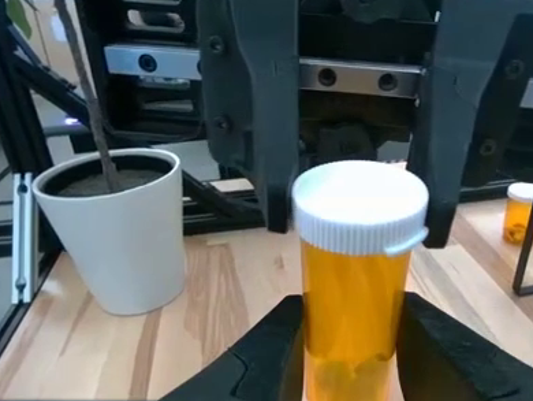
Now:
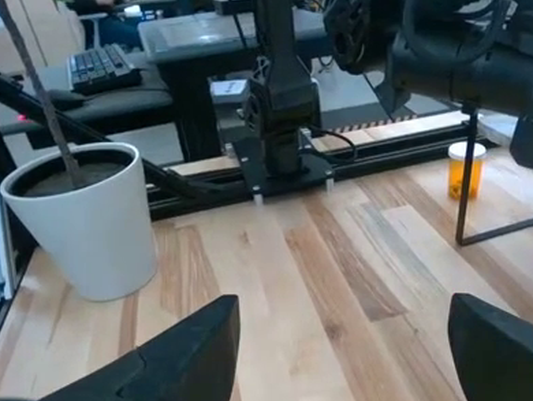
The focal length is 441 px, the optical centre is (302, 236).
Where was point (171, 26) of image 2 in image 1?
hidden
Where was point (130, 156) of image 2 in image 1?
[170, 165]
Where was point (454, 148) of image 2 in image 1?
[514, 188]
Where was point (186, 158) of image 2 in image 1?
[227, 175]
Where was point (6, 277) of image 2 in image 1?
[27, 278]
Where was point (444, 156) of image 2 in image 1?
[502, 196]
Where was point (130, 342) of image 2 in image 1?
[147, 360]
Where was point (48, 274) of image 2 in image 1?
[70, 280]
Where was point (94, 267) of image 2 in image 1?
[119, 278]
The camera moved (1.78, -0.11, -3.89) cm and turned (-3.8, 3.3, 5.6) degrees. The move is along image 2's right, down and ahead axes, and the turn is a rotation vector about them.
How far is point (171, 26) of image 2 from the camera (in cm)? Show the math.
Match in image 1: hidden, so can't triangulate
Estimated depth ≈ 113.2 cm
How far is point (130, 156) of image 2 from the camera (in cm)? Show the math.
Match in image 1: (170, 165)
Lens distortion: small
Corrected for the turn = (170, 165) rotated by (3.8, -3.3, -5.6) degrees = (132, 148)
Shift in y = 148 - 156 = -8 px, too small to triangulate
Estimated depth ≈ 48.4 cm
